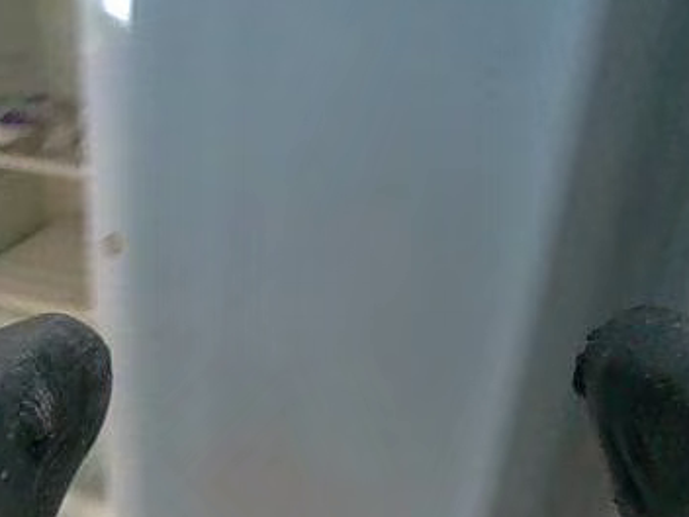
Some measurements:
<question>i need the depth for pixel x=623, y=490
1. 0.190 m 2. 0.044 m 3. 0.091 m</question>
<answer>3</answer>
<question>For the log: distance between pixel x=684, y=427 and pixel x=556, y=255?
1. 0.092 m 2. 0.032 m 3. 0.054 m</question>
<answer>3</answer>
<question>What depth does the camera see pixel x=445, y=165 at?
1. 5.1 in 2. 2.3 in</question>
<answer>1</answer>
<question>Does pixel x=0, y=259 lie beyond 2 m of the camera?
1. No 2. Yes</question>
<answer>1</answer>
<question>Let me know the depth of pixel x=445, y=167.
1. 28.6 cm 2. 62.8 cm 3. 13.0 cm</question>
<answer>3</answer>
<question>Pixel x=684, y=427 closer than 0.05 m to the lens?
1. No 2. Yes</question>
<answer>1</answer>
